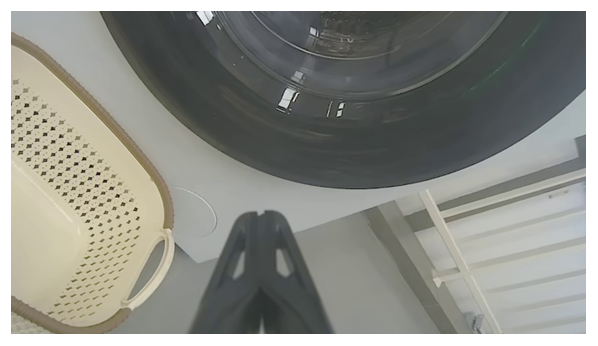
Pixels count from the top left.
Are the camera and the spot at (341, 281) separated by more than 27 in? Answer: yep
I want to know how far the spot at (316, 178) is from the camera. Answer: 17.6 in
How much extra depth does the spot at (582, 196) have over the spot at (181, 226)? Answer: 38.7 in
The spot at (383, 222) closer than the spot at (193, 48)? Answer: nope
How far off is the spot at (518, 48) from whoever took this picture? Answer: 13.9 in
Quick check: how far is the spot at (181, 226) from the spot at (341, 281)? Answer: 28.4 in
